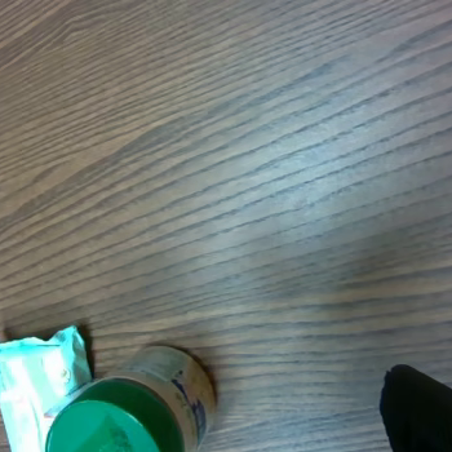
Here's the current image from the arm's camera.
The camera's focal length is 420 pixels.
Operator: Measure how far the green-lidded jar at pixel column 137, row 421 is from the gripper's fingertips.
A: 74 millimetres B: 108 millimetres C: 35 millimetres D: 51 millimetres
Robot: B
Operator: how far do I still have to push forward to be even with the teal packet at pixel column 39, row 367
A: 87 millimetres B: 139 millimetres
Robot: B
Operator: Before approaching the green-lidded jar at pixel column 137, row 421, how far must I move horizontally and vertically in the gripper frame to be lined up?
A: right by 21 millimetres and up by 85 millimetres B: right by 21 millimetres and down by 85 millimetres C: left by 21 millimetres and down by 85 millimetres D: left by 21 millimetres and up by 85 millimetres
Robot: C
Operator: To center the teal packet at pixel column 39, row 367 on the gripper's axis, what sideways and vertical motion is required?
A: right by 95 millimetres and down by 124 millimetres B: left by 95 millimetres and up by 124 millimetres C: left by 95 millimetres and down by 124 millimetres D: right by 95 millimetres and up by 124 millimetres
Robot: C
